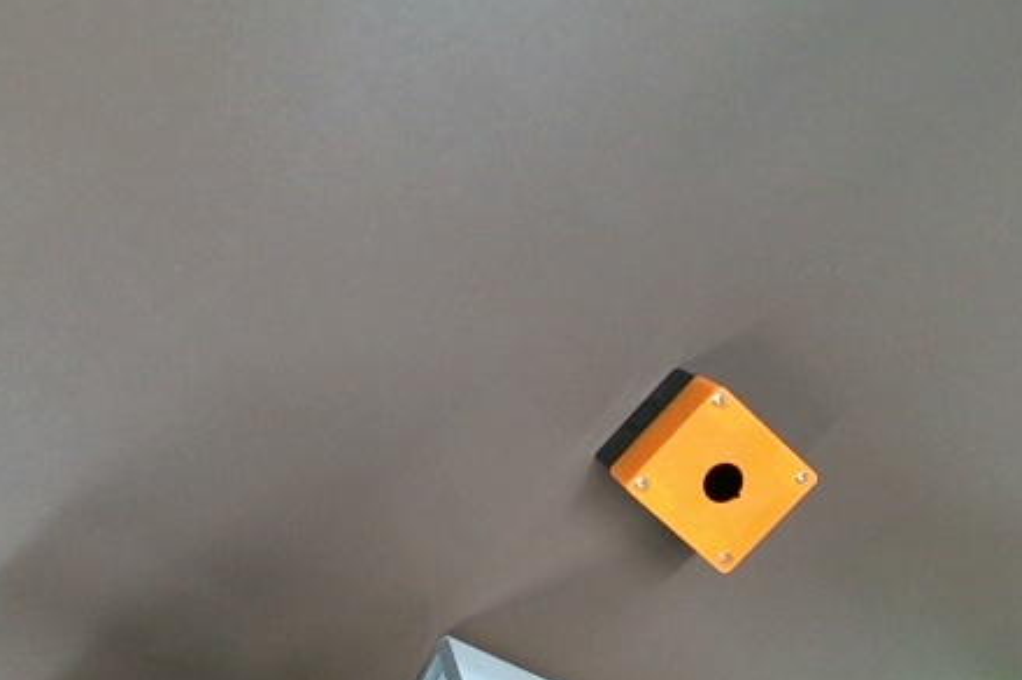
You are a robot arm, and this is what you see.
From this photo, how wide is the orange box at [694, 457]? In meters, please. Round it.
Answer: 0.10
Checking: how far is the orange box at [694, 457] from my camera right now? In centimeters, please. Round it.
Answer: 46
